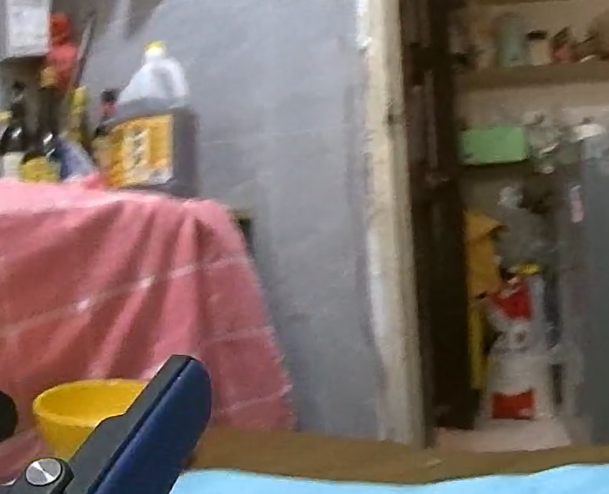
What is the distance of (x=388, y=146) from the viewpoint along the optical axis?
2.683 feet

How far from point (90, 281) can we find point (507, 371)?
1.41 metres

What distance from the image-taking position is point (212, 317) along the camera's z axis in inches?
28.73

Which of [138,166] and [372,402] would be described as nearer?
[138,166]

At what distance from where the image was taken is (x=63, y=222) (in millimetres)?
512

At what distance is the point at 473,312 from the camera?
1.66 meters

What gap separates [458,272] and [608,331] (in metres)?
0.62

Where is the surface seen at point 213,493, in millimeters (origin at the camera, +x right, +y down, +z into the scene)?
(-81, 195, 388)

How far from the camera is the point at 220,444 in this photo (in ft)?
1.58

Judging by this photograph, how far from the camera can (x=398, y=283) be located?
2.711 ft

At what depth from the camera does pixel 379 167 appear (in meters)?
0.82

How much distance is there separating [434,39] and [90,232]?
1414mm

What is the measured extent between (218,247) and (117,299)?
201 mm

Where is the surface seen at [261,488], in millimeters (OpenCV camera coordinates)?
(-42, 189, 387)

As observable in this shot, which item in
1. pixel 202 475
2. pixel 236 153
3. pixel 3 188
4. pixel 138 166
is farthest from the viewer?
pixel 236 153

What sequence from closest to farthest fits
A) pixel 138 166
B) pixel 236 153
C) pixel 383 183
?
pixel 138 166 → pixel 383 183 → pixel 236 153

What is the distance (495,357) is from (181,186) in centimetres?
126.9

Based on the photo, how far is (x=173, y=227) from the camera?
0.67 meters

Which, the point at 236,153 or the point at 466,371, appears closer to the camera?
the point at 236,153

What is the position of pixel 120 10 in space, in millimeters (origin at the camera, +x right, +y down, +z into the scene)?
(-424, -492, 1022)

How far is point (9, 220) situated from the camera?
1.465ft

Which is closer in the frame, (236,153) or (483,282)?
(236,153)

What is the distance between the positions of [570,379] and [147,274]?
3.923ft
